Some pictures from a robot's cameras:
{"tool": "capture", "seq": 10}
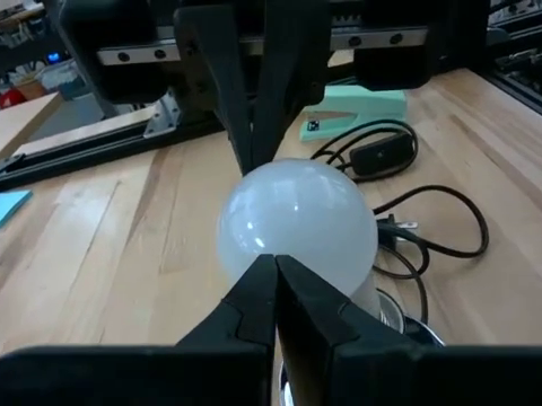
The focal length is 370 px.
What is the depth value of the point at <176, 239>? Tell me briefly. 35.4 centimetres from the camera.
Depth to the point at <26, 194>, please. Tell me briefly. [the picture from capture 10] 49.7 centimetres.
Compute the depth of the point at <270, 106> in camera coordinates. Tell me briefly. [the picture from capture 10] Estimated at 15.3 centimetres.
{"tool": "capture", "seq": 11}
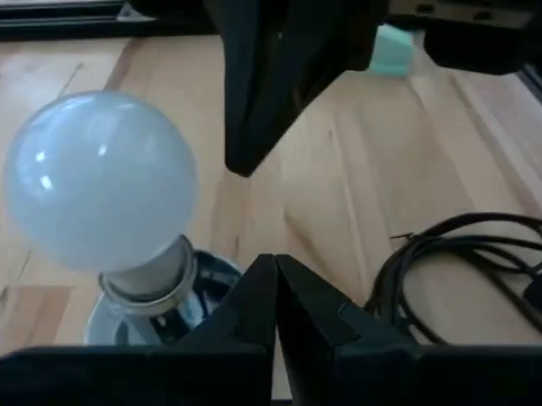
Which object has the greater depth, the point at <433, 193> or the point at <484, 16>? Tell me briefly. The point at <433, 193> is the farther one.
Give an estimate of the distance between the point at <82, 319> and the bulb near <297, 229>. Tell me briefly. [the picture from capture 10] approx 26.8 centimetres
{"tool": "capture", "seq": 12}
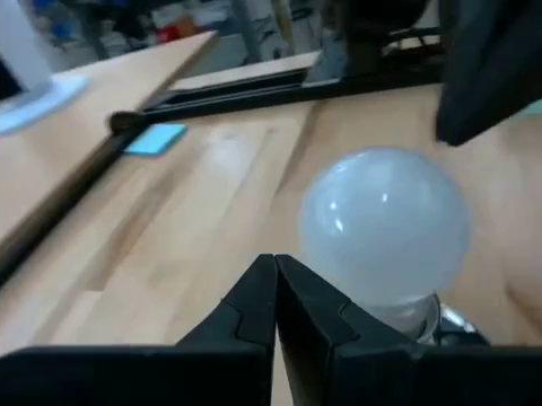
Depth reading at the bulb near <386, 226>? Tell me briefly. The camera is 11.8 centimetres from the bulb near <386, 226>.
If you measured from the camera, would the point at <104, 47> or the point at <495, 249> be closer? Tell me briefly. The point at <495, 249> is in front.
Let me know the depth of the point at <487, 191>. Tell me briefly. It's about 30.6 centimetres away.
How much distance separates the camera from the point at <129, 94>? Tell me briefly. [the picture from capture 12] 77.0 centimetres from the camera.
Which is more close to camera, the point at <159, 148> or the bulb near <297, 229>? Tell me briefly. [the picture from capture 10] That would be the bulb near <297, 229>.
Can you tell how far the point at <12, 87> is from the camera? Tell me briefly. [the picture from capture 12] It's 85.2 centimetres away.
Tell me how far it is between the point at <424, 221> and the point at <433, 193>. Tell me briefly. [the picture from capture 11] Best guess: 3.0 centimetres.
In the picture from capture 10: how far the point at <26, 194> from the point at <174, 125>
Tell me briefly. Best guess: 23.6 centimetres.
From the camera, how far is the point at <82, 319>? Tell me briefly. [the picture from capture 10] Maybe 30.0 centimetres.
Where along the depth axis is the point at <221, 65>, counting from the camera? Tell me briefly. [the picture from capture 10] I'd estimate 16.0 centimetres.
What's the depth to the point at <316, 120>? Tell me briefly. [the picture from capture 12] Roughly 46.6 centimetres.
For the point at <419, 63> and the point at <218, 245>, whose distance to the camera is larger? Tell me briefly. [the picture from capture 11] The point at <419, 63> is more distant.
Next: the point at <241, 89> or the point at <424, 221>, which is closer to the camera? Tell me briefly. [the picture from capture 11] The nearer one is the point at <241, 89>.
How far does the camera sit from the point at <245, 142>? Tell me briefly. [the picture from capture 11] 13.5 centimetres from the camera.
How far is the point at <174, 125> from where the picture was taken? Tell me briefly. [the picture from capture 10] 51.6 centimetres from the camera.
